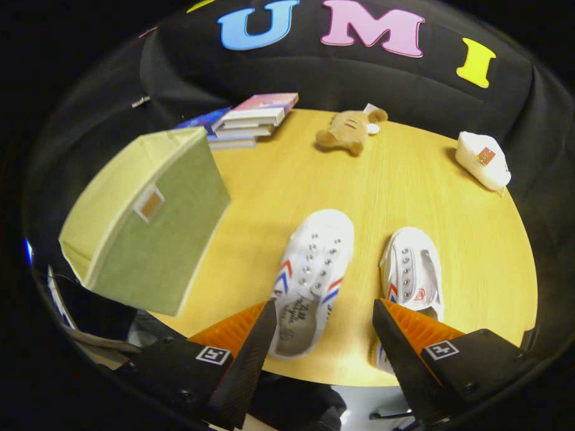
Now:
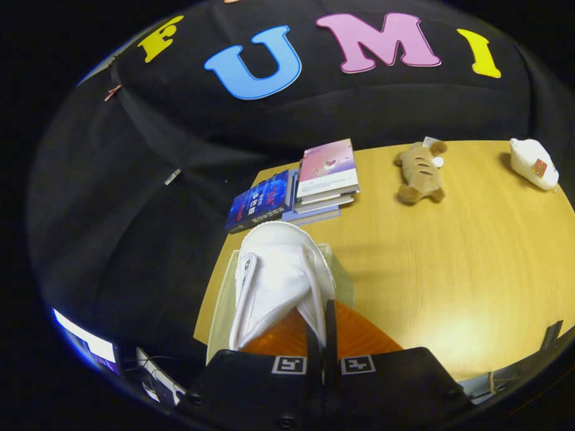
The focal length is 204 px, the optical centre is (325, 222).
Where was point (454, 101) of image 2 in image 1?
[419, 89]
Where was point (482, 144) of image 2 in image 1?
[433, 136]
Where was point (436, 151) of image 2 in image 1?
[374, 117]
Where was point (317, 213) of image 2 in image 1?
[233, 139]
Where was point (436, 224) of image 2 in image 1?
[342, 173]
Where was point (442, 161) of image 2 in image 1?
[377, 129]
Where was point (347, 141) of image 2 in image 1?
[293, 94]
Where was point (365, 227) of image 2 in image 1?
[268, 160]
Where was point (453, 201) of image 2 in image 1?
[372, 161]
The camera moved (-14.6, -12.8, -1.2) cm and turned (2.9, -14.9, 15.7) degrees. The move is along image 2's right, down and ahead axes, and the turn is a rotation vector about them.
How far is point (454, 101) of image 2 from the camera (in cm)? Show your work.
Match in image 1: (419, 89)
Lens distortion: too large to triangulate
Depth by eye ≈ 48.3 cm
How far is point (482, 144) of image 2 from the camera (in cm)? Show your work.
Match in image 1: (433, 136)
Lens distortion: too large to triangulate
Depth by eye ≈ 50.7 cm
